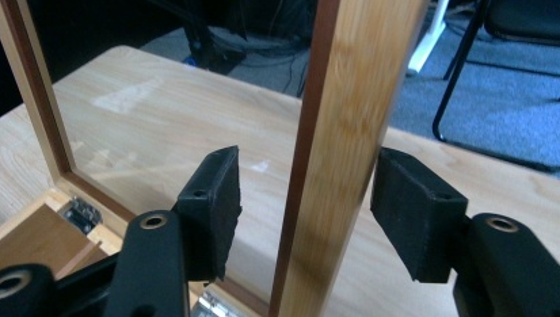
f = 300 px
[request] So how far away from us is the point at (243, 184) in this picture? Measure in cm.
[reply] Somewhere near 30.8 centimeters.
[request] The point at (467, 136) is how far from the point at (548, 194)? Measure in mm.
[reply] 942 millimeters or so.
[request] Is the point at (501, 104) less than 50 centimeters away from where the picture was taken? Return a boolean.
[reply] false
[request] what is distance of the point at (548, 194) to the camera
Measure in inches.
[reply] Its depth is about 10.6 inches.
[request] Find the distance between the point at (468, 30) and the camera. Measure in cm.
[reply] The point at (468, 30) sits about 92.3 centimeters away.
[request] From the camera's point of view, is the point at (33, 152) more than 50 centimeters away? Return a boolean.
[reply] false
